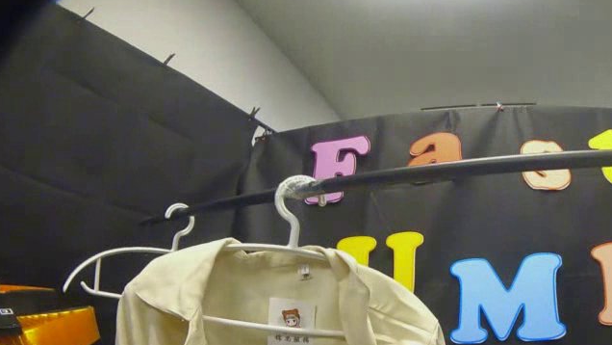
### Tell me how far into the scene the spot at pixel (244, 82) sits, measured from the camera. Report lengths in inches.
87.1 inches

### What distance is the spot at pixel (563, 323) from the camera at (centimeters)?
50.0 centimeters

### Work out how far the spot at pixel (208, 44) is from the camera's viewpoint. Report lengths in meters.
1.963 meters

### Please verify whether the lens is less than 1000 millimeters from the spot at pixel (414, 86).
no

